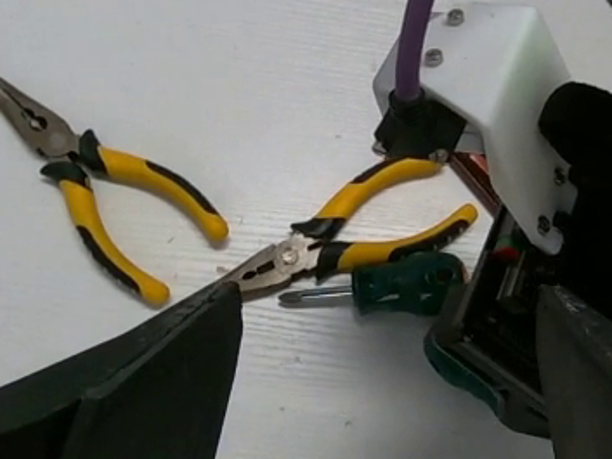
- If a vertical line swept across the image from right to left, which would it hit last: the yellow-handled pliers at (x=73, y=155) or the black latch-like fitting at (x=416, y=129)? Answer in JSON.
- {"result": "the yellow-handled pliers"}
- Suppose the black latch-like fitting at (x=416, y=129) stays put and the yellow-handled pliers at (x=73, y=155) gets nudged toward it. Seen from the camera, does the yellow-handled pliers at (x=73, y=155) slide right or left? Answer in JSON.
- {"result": "right"}
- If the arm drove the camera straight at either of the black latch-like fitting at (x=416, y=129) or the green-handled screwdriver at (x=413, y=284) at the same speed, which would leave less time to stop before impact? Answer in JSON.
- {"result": "the black latch-like fitting"}
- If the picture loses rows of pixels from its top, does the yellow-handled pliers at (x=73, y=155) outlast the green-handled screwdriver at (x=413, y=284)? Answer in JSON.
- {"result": "no"}
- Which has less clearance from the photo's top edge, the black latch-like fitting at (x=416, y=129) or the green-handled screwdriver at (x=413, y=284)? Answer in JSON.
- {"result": "the black latch-like fitting"}
